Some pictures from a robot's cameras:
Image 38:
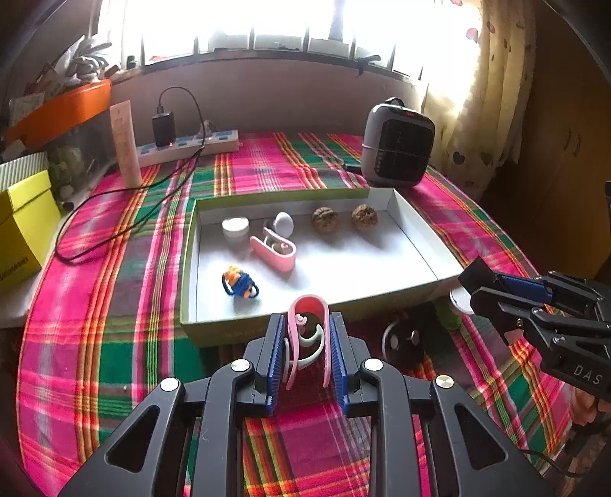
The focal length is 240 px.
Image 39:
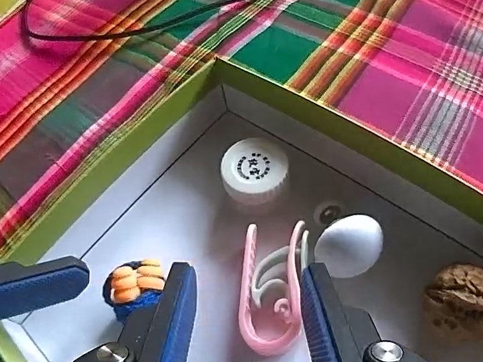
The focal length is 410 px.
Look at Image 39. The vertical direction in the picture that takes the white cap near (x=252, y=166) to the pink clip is down.
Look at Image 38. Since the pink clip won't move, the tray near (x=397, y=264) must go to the left in the image to meet it.
